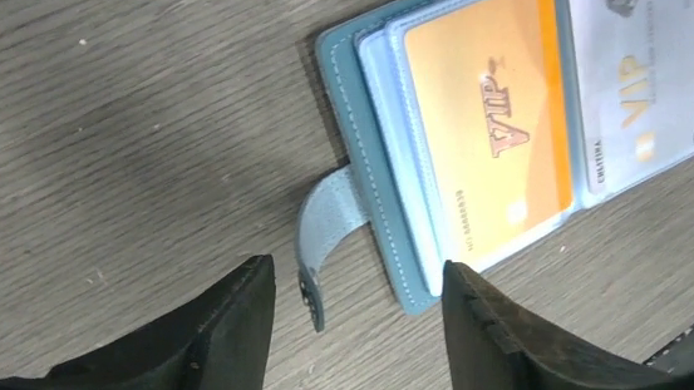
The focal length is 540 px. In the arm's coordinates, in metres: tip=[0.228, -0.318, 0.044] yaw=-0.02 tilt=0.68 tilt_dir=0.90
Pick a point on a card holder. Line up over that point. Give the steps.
Card holder: pixel (522, 82)
Going straight down, the gripper lands at: (316, 235)
Gap right in the image ~ 0.068 m
Gap up in the image ~ 0.045 m
Image right, in the arm's axes = (cos(yaw), sin(yaw)) = (cos(-0.02), sin(-0.02)) = (1.000, -0.020)
Image up, in the arm's axes = (-sin(yaw), cos(yaw)) = (0.020, 1.000)
Move = gap right * image right + gap up * image up = 0.068 * (1.000, -0.020) + 0.045 * (0.020, 1.000) = (0.069, 0.044) m
Target = tip + move = (0.228, -0.318) + (0.069, 0.044) = (0.297, -0.274) m
Length of the move = sqrt(0.069**2 + 0.044**2) = 0.082 m
Lined up to begin with (within 0.02 m)? 0.082 >= 0.02, so no
